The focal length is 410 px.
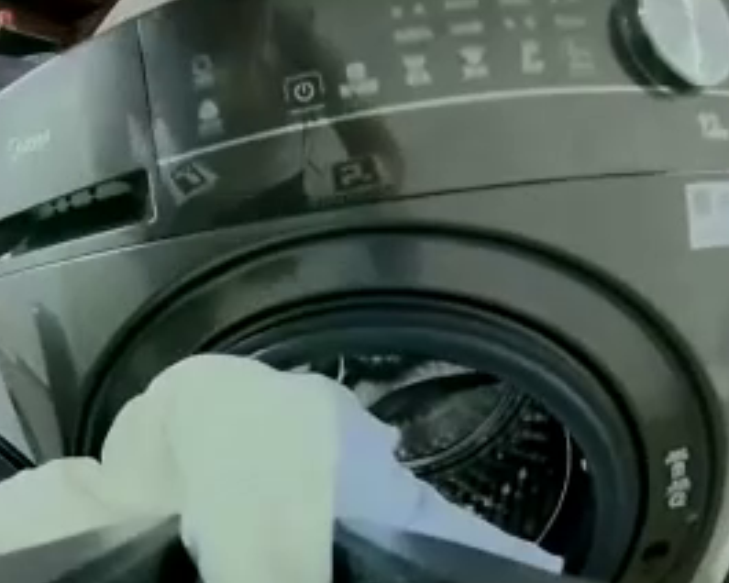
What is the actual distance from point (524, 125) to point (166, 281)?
0.669 ft

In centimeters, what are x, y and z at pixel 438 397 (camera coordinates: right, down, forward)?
(13.1, 17.9, 71.2)

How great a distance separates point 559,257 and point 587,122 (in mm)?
66

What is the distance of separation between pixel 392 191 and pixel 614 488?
0.234 meters

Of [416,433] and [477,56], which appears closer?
[477,56]

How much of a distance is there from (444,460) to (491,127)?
2.187 ft

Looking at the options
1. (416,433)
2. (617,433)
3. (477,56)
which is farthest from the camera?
(416,433)

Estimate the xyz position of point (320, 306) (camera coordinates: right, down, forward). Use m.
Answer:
(-0.023, 0.008, 0.225)

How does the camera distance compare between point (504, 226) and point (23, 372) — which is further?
point (23, 372)

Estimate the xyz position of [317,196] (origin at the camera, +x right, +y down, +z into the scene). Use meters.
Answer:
(-0.022, -0.047, 0.203)

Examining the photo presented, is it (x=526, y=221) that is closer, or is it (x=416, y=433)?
(x=526, y=221)

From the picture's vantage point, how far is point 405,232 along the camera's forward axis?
0.683 ft

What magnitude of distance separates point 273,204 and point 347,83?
69 millimetres

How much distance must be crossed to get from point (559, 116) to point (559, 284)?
0.081 meters

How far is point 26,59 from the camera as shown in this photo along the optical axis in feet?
1.585

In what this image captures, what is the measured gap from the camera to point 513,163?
19.7 centimetres

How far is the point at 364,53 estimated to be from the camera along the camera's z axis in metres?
0.189

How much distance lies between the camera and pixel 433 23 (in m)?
0.186

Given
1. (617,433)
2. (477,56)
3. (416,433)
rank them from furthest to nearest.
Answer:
(416,433)
(617,433)
(477,56)

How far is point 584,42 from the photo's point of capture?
18.6cm

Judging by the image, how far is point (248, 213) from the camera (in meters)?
0.207

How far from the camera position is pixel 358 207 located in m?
0.204

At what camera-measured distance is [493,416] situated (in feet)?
2.364
